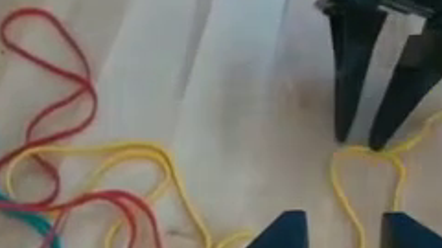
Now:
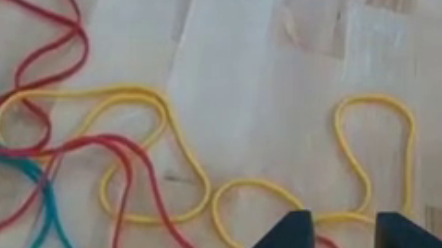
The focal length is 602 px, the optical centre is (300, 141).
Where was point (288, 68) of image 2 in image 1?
[287, 125]
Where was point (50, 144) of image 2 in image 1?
[58, 199]
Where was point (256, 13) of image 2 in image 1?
[258, 71]
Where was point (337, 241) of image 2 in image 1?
out of view
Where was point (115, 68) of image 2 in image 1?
[121, 125]
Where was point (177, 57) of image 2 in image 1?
[182, 114]
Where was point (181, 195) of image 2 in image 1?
out of view
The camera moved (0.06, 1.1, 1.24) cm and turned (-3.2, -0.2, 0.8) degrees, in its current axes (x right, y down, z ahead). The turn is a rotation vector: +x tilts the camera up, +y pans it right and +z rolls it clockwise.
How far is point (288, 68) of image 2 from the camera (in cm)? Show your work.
Same point in image 1: (287, 125)
Lens distortion: small
Corrected for the turn = (287, 125) rotated by (3.2, 0.2, -0.8) degrees = (289, 91)
Parallax in y = 91 - 68 = 23 px
Pixels from centre = 91 - 141 = -50 px
Depth = (focal length × move down - pixels from centre × move ahead) / parallax = (602 × 1.1 - (-50) × 1.24) / 23 = (662.2 - (-62)) / 23 = 724.2 / 23 = 31.5 cm
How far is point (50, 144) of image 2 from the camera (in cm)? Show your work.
Same point in image 1: (58, 199)
Lens distortion: small
Corrected for the turn = (58, 199) rotated by (3.2, 0.2, -0.8) degrees = (62, 168)
Parallax in y = 168 - 144 = 24 px
Pixels from centre = 168 - 141 = 27 px
Depth = (focal length × move down - pixels from centre × move ahead) / parallax = (602 × 1.1 - 27 × 1.24) / 24 = (662.2 - 33.48) / 24 = 628.72 / 24 = 26.2 cm
